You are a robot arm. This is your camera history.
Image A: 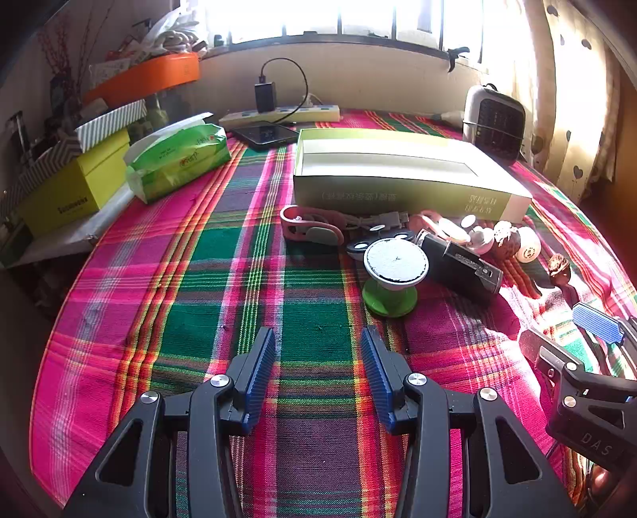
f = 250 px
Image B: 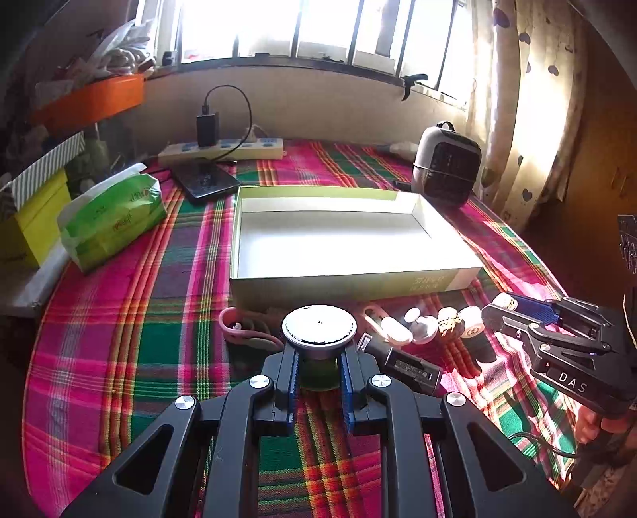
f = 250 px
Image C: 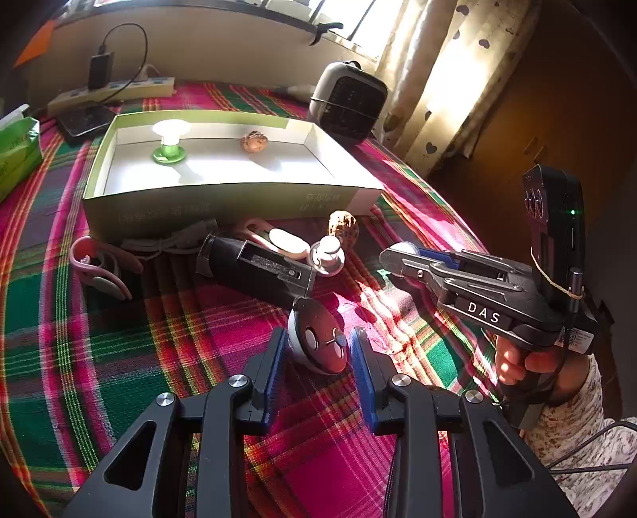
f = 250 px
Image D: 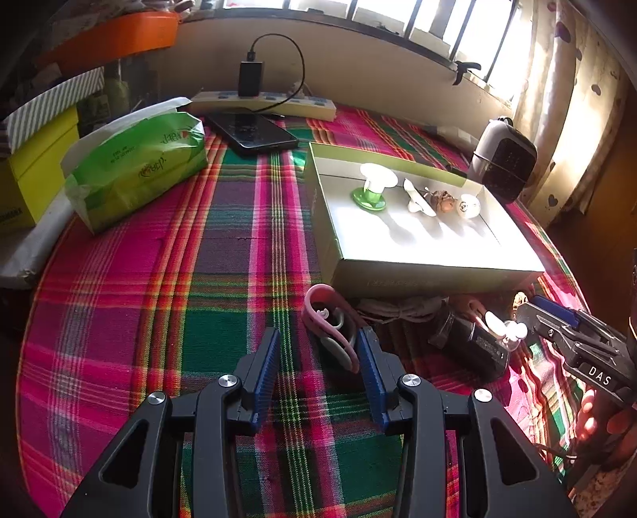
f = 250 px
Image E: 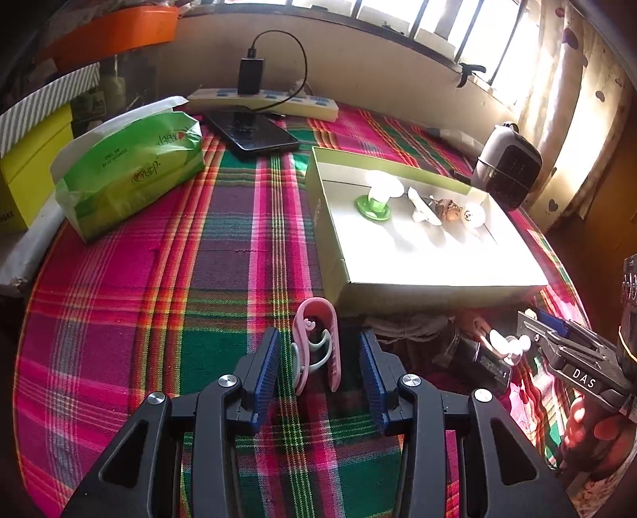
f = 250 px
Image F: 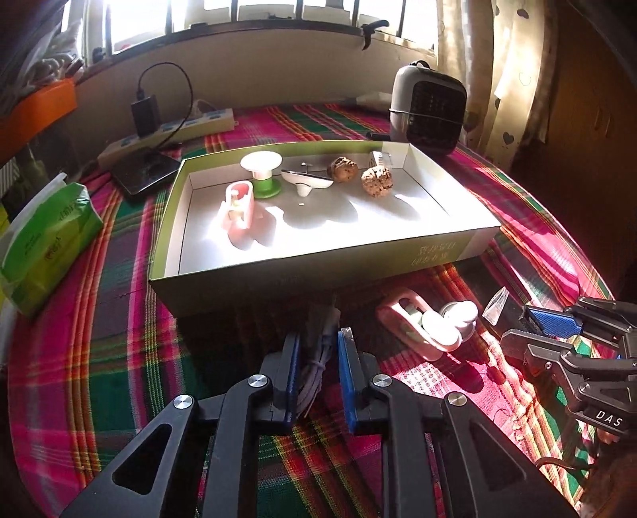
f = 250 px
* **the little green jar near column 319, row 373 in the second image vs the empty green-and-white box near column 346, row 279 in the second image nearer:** The little green jar.
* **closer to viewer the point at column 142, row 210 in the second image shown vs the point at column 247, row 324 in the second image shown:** The point at column 247, row 324 in the second image shown.
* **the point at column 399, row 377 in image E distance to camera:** 3.2 inches.
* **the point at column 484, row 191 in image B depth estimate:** 19.1 inches.
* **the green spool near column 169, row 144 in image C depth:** 6.6 inches.
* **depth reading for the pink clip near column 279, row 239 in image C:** 5.7 inches.
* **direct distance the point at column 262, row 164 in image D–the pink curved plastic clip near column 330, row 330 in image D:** 7.5 inches.
